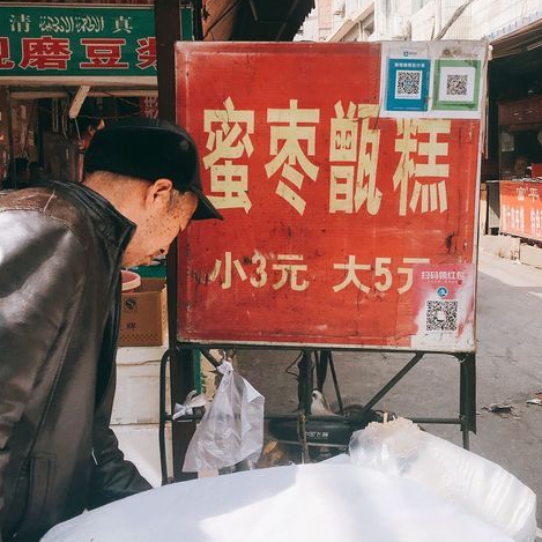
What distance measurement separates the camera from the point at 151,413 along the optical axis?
12.5 ft

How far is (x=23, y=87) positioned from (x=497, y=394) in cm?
512

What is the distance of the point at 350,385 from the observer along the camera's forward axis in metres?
6.31

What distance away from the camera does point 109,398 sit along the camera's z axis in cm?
190

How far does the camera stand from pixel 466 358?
3039 mm

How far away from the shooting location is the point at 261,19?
10.3m

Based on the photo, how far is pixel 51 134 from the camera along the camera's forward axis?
9222 millimetres

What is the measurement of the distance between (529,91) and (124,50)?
12.7 m

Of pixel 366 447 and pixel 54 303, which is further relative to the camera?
pixel 366 447

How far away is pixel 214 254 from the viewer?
2985 mm

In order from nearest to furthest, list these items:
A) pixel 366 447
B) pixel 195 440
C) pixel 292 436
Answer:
pixel 366 447 < pixel 195 440 < pixel 292 436

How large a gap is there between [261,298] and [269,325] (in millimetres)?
119

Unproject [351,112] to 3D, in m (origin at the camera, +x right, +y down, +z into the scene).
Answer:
(0.32, -0.63, 2.86)

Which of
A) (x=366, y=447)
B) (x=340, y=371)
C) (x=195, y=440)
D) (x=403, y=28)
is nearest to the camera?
(x=366, y=447)

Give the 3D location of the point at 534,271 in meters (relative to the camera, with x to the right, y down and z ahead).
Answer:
(4.57, 0.00, 12.38)

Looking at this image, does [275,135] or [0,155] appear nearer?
[275,135]

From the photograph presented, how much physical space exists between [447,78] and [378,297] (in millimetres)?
915

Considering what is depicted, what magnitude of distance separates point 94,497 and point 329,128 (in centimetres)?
167

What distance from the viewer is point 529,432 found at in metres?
5.10

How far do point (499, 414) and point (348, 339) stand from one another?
9.75ft

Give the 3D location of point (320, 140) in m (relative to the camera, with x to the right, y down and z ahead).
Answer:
(0.20, -0.52, 2.88)

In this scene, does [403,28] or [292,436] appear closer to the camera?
[292,436]

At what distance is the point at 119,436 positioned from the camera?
3.76 metres
